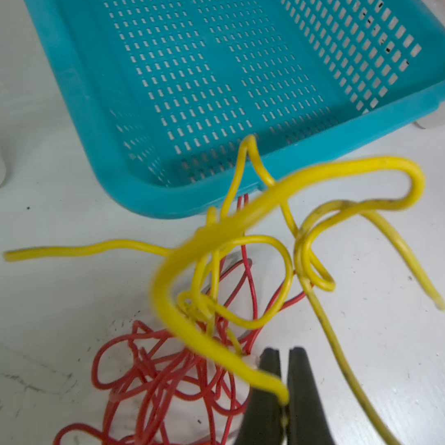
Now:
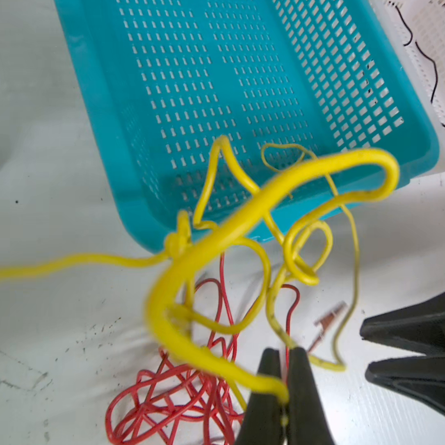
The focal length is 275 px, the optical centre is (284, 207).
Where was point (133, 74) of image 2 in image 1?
[128, 70]
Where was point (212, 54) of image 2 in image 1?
[205, 37]
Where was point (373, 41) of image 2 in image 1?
out of view
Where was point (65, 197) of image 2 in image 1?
[74, 197]
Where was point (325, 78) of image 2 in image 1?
[327, 33]
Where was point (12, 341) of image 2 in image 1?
[34, 344]
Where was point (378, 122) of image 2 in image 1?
[392, 60]
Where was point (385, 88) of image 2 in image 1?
[393, 18]
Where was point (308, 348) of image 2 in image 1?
[350, 324]
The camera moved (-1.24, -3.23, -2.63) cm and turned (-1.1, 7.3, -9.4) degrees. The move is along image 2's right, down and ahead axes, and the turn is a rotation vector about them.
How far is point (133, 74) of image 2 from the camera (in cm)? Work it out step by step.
In image 1: (128, 70)
Lens distortion: small, but non-square pixels can throw off triangulation
Estimated depth ≈ 26.5 cm
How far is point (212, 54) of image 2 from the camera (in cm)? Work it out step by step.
In image 1: (205, 37)
Lens distortion: small, but non-square pixels can throw off triangulation
Estimated depth ≈ 31.1 cm
